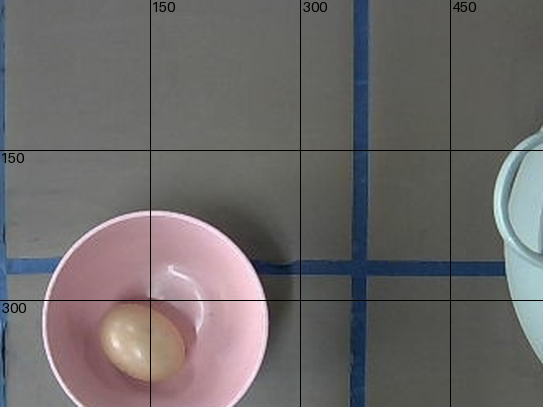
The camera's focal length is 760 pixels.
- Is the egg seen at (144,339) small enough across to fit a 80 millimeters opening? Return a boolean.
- true
